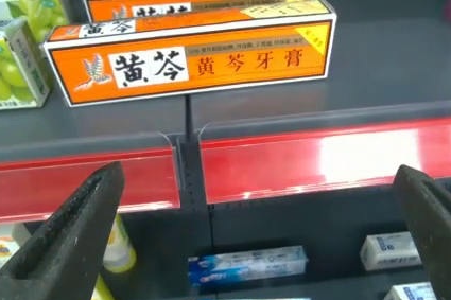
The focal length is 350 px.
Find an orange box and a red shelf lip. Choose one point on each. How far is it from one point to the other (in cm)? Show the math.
Orange box: pixel (144, 57), depth ≈ 23.0 cm
Red shelf lip: pixel (277, 164), depth ≈ 22.9 cm
Gap in the image plane ≈ 11.4 cm
Depth gap = 23.0 - 22.9 = 0.1 cm
Distance = √(gap in the image plane² + depth gap²) = √(11.4² + 0.1²) = 11.4 cm
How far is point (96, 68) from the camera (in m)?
0.230
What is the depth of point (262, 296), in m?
0.598
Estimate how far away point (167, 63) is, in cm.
23.5
